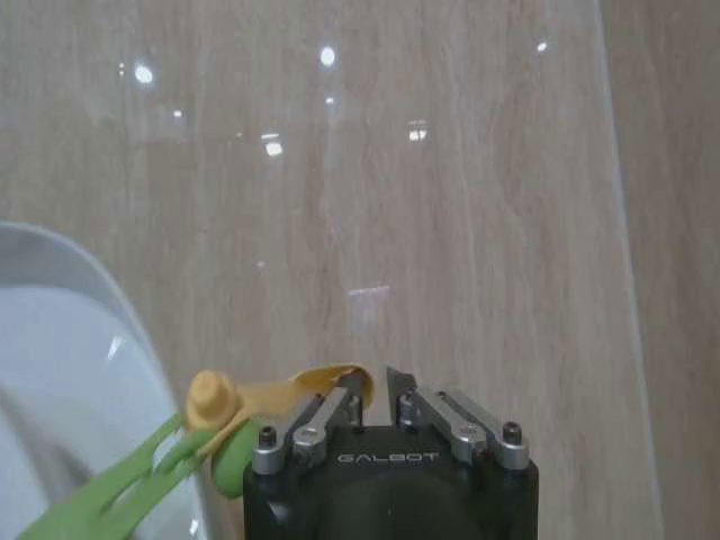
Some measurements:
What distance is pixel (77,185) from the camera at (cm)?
34.4cm
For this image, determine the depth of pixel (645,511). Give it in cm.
32.2cm
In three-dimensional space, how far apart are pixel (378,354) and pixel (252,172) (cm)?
17.6cm
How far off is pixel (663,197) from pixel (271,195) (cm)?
36.1cm
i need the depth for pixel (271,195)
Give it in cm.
34.8cm
